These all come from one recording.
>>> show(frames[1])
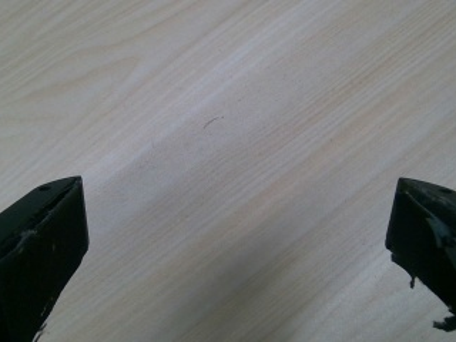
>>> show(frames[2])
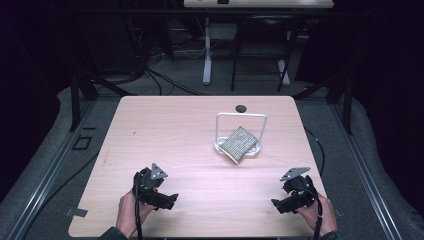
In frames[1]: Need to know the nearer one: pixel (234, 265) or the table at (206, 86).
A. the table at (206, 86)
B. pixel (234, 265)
B. pixel (234, 265)
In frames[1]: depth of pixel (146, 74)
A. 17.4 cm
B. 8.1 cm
A. 17.4 cm
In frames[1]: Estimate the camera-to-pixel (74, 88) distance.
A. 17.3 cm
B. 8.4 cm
A. 17.3 cm
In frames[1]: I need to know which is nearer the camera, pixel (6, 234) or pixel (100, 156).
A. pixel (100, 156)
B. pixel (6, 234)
B. pixel (6, 234)
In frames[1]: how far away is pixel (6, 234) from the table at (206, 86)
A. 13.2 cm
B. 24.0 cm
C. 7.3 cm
A. 13.2 cm
